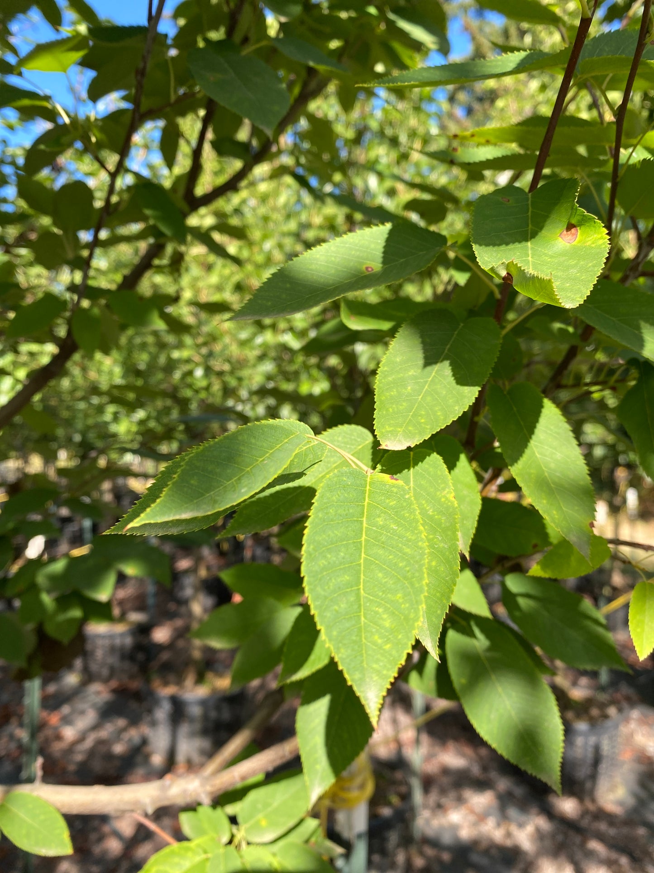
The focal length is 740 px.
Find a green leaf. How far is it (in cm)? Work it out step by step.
Location: (365, 577)
Edges: (358, 470), (374, 722)
Apparent span = sqrt((374 - 358)**2 + (722 - 470)**2) = 253 px
Actual span ~ 7.6 cm
Distance from the camera = focal length * actual span / apparent span = 740 * 7.6 / 253 = 22.2 cm
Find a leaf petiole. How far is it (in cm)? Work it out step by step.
Location: (344, 455)
Edges: (307, 435), (373, 472)
Apparent span = sqrt((373 - 307)**2 + (472 - 435)**2) = 76 px
Actual span ~ 2.8 cm
Distance from the camera = focal length * actual span / apparent span = 740 * 2.8 / 76 = 27.3 cm
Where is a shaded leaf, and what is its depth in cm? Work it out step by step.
Location: (344, 269)
Edges: (235, 316), (439, 234)
Apparent span = sqrt((439 - 235)**2 + (316 - 234)**2) = 220 px
Actual span ~ 9.3 cm
Distance from the camera = focal length * actual span / apparent span = 740 * 9.3 / 220 = 31.3 cm
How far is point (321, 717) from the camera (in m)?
0.371
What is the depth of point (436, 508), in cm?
26.8
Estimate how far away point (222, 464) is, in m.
0.242
